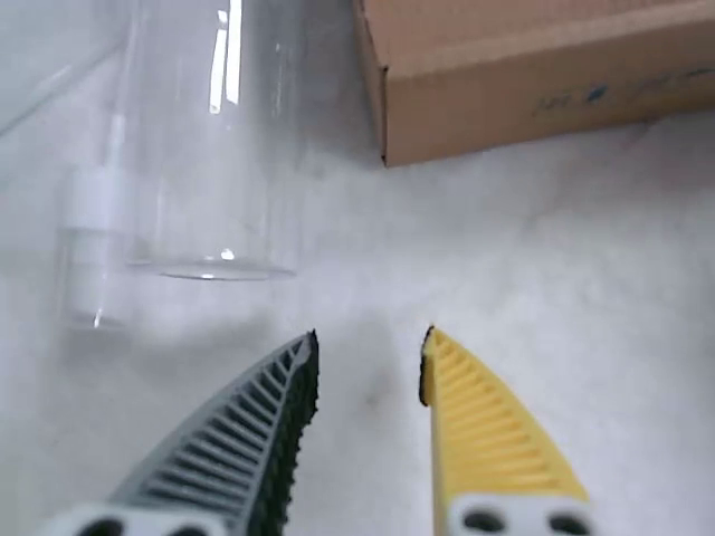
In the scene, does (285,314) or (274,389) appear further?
(285,314)

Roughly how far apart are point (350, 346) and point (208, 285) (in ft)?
0.176

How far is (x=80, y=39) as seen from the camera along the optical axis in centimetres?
18.7

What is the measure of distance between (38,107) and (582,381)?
0.215m

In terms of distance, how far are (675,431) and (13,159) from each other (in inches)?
9.75

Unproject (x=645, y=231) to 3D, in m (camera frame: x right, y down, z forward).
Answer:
(0.096, -0.013, 0.169)

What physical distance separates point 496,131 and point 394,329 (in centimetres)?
7.3

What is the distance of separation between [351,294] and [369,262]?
1.3cm

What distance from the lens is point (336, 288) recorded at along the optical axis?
17.6 centimetres

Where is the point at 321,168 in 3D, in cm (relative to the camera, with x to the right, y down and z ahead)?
(-1.3, -3.7, 18.2)

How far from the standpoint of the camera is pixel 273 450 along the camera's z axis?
95 mm

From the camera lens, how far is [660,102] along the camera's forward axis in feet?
0.510

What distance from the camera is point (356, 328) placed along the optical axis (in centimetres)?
17.3

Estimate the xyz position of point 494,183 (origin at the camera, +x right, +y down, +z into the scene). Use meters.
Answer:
(0.048, -0.031, 0.176)

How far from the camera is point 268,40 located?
172 mm

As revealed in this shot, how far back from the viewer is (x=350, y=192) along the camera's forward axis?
18.1cm

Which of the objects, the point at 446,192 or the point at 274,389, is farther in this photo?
the point at 446,192

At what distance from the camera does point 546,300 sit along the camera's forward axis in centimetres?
16.9

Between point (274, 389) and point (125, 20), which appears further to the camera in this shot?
point (125, 20)

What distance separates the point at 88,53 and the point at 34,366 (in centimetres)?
11.5

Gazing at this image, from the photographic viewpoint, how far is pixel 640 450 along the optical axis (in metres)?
0.160
